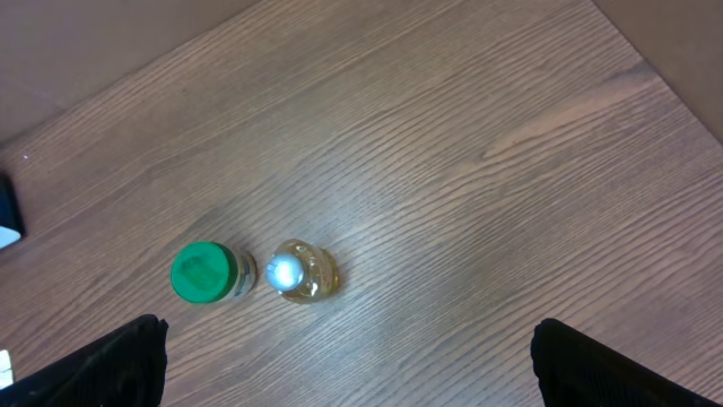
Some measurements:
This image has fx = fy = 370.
How far is it, along the gripper's heading, from the fingertips to the bottle located at x=302, y=275? Reply in plain English.
=> About 0.23 m.
Which way is the bottle located at x=302, y=275, left or right of the gripper jaws? Reply in plain English.
=> left
